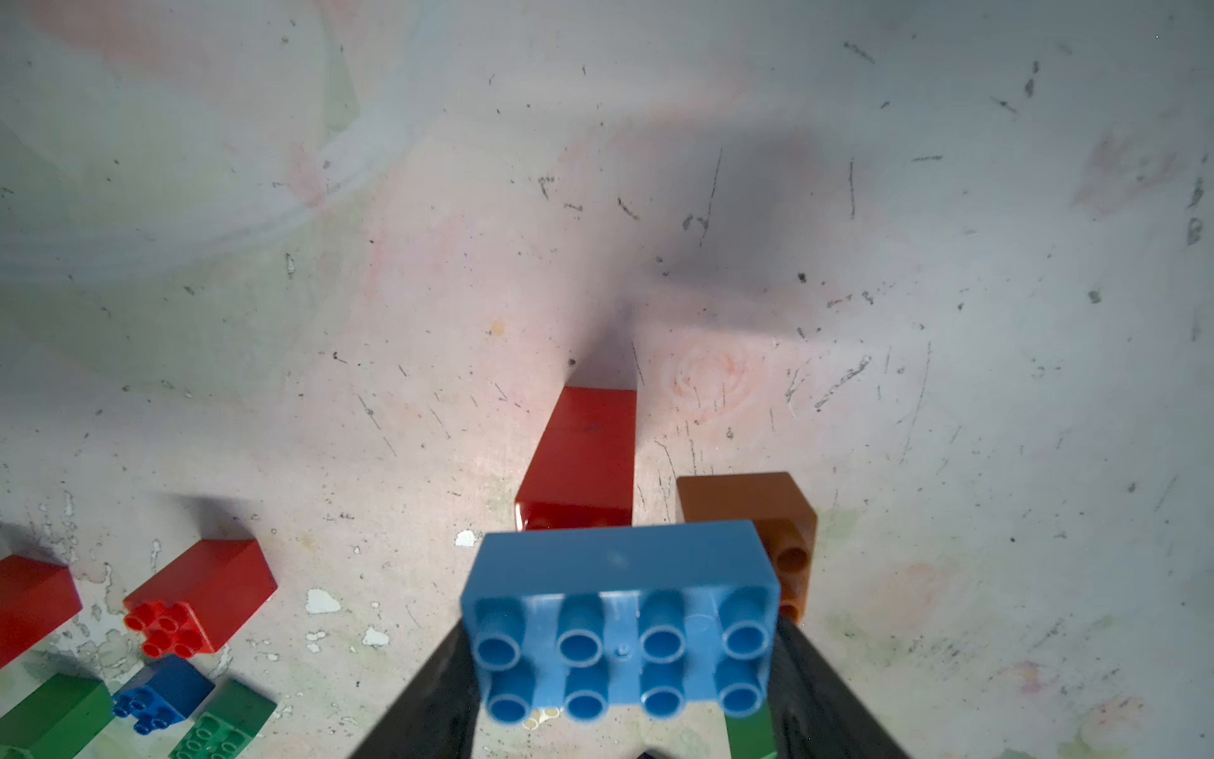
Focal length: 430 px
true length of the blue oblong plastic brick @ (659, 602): 2.3 in
